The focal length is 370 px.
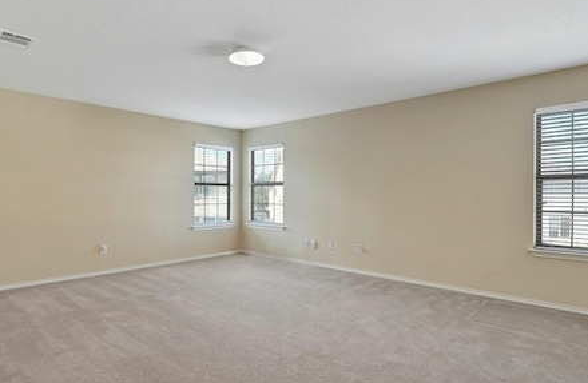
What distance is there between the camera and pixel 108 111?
5.14 meters

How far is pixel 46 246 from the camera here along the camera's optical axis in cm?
446

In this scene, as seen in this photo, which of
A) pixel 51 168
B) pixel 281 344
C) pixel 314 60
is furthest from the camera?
pixel 51 168

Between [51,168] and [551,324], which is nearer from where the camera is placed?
[551,324]

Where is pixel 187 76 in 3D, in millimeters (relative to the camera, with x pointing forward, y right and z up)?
(3896, -1172, 1251)

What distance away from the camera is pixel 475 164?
15.1 ft

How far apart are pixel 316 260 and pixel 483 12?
13.8 ft

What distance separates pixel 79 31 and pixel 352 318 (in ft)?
11.3

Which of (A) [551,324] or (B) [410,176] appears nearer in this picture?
(A) [551,324]

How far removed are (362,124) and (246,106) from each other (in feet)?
5.72

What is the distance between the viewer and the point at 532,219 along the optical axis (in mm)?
4245

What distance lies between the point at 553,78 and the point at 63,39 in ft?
15.6

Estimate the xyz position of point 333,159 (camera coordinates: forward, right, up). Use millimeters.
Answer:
(5894, 587, 504)

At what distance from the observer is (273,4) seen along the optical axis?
249 centimetres

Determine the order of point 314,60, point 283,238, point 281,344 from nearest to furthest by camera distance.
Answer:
1. point 281,344
2. point 314,60
3. point 283,238

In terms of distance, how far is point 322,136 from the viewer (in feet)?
19.8

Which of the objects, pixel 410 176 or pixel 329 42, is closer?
pixel 329 42

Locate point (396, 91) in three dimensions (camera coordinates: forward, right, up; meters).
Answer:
(4.77, 1.25, 1.25)

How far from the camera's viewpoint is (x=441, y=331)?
334cm

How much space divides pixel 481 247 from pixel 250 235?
3.94 metres

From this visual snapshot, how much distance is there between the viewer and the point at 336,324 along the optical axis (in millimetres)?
3400

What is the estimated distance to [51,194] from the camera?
178 inches

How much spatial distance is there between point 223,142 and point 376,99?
302 centimetres
